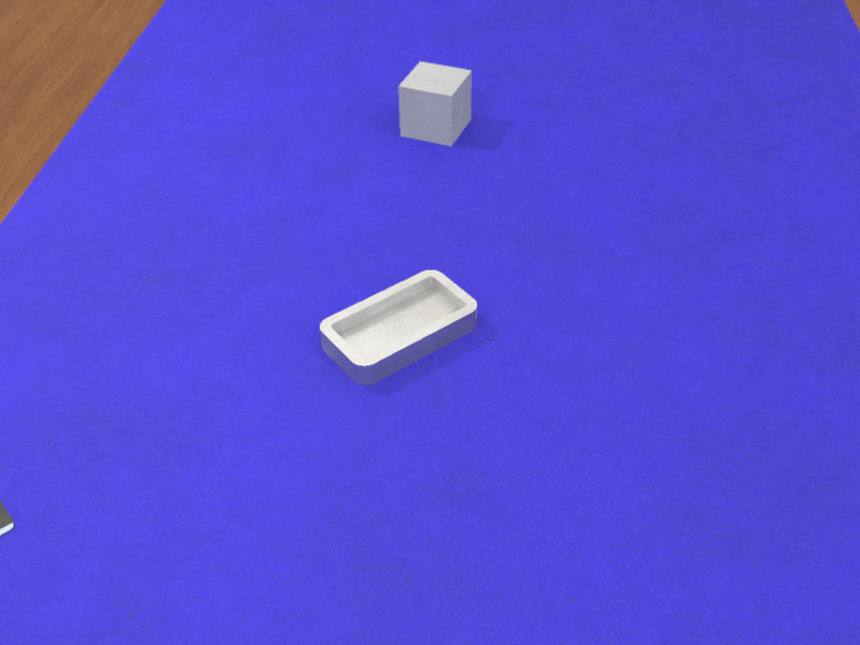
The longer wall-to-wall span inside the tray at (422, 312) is 7 centimetres.
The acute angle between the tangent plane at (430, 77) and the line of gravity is 90°.
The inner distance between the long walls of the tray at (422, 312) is 3 centimetres.
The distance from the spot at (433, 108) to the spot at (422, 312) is 18 centimetres.
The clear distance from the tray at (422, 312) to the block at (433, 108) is 15 centimetres.
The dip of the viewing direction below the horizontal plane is 42°.
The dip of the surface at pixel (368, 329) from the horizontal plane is 0°.
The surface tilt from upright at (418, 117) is 0°.
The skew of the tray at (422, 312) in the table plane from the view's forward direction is 54°.
